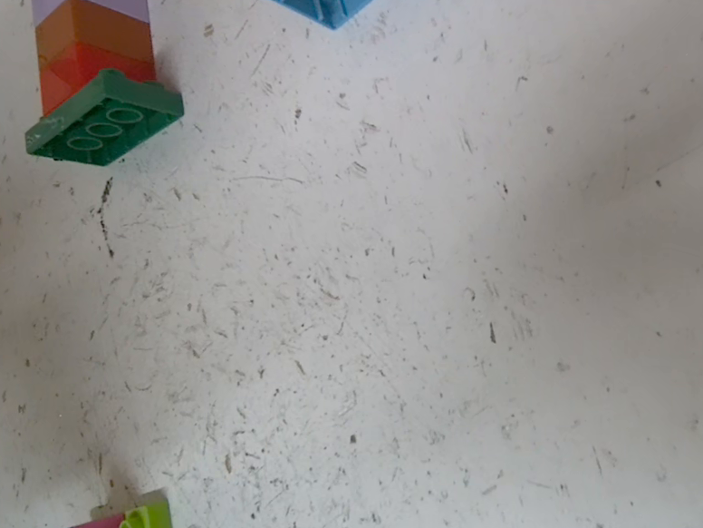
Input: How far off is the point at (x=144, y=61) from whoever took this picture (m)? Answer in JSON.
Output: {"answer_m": 0.305}
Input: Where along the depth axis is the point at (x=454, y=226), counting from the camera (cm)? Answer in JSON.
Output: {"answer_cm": 19.2}
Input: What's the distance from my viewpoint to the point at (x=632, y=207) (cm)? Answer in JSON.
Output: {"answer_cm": 15.2}
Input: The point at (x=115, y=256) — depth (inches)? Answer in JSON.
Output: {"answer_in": 12.9}
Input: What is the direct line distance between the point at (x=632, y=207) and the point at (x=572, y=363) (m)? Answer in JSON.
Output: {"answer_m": 0.044}
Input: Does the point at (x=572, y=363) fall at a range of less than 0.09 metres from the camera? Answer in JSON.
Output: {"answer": false}
